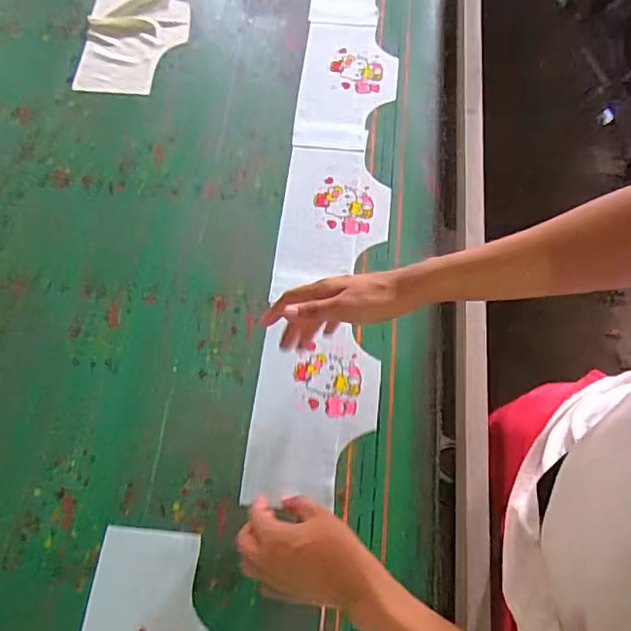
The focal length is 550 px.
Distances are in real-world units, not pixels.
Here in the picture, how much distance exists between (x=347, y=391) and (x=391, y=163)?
37.6cm

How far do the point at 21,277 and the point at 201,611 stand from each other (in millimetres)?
506

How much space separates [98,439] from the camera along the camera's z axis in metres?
0.685

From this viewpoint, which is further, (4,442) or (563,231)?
(4,442)

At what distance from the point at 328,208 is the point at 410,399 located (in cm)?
30.6

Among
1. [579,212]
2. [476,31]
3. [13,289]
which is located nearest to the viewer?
[579,212]

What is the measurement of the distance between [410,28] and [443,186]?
354mm

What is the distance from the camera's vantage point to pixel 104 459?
0.671 meters

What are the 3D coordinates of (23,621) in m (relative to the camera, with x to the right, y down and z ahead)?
(-0.323, 0.341, 0.601)

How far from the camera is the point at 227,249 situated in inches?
31.31

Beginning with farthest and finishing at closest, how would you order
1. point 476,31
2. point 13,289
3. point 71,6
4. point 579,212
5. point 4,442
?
point 71,6, point 476,31, point 13,289, point 4,442, point 579,212

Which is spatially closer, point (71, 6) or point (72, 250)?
point (72, 250)

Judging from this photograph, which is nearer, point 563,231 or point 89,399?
point 563,231

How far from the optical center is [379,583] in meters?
0.479

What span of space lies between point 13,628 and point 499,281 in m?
0.640

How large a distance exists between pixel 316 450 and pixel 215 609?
20.7cm

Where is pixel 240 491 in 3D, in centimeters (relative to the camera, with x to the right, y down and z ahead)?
(-8.7, 20.8, 63.9)

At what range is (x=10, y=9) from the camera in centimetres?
106.6

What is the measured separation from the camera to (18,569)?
622 mm

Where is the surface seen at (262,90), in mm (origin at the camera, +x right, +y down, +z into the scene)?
(-88, -377, 970)

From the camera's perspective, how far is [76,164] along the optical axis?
0.878 metres

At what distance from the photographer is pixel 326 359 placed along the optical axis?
2.342 ft

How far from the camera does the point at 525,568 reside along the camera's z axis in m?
0.517
